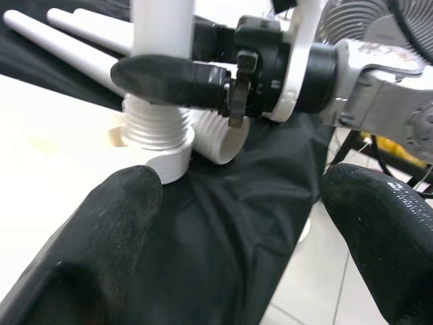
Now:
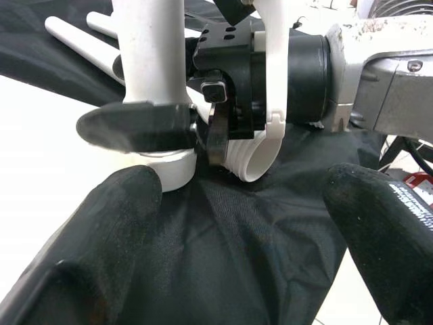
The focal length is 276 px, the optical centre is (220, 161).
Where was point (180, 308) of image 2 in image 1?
[160, 272]
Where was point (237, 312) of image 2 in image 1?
[211, 273]
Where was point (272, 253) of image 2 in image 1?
[241, 225]
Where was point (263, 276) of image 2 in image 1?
[233, 244]
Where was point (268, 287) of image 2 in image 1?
[238, 252]
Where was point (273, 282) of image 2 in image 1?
[242, 248]
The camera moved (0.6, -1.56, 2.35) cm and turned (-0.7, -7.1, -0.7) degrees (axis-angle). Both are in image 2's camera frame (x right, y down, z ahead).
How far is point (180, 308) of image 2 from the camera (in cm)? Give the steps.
Same point in image 1: (160, 272)
Lens distortion: small
Corrected for the turn = (160, 272) rotated by (0.7, 7.1, 0.7) degrees = (194, 266)
Parallax in y = 266 - 308 = -42 px
Pixels from centre = 266 - 161 = 105 px
Depth = (focal length * move down - pixels from centre * move ahead) / parallax = (276 * (-1.56) - 105 * 2.35) / (-42) = (-430.56 - 246.75) / (-42) = -677.31 / (-42) = 16.1 cm
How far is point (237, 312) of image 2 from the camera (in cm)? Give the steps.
Same point in image 1: (211, 273)
Lens distortion: small
Corrected for the turn = (211, 273) rotated by (0.7, 7.1, 0.7) degrees = (244, 270)
Parallax in y = 270 - 312 = -42 px
Pixels from centre = 270 - 161 = 109 px
Depth = (focal length * move down - pixels from centre * move ahead) / parallax = (276 * (-1.56) - 109 * 2.35) / (-42) = (-430.56 - 256.15) / (-42) = -686.71 / (-42) = 16.4 cm
